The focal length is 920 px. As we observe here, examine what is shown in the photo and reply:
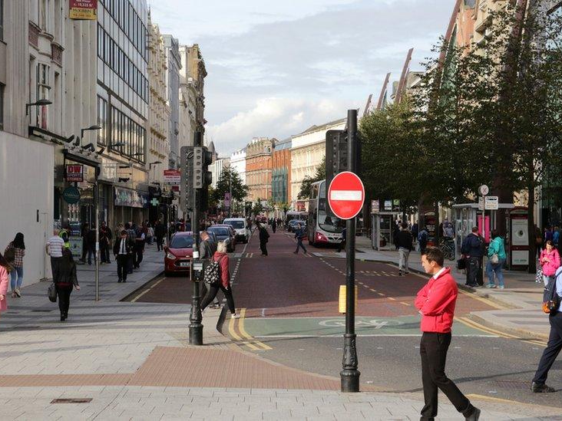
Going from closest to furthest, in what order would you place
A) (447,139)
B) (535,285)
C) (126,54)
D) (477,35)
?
(535,285)
(447,139)
(126,54)
(477,35)

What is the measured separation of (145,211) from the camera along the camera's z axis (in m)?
70.0

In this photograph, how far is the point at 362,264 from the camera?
41.5 meters

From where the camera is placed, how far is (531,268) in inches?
1344

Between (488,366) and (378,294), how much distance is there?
487 inches

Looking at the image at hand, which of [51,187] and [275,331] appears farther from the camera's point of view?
[51,187]

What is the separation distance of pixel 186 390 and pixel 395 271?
1056 inches

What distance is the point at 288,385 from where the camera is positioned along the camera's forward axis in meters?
11.0

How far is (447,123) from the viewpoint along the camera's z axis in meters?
36.1

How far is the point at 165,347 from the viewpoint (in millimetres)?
14303

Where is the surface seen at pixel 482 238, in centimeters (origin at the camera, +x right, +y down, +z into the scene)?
(616, 85, 2830)

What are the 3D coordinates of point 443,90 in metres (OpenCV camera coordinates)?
(6.43, -4.77, 36.61)

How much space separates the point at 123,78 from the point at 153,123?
19679mm

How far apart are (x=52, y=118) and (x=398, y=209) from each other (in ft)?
132

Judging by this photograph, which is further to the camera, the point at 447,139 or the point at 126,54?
the point at 126,54

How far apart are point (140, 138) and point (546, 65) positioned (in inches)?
1498

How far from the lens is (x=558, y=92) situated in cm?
3298

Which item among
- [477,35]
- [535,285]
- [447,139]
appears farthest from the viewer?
[477,35]

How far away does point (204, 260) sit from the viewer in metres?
18.0

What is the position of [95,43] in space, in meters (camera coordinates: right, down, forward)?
(-9.21, -8.32, 45.50)

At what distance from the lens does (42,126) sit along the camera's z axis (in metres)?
34.7

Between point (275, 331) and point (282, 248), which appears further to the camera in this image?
point (282, 248)

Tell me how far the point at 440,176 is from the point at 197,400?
29.8 m
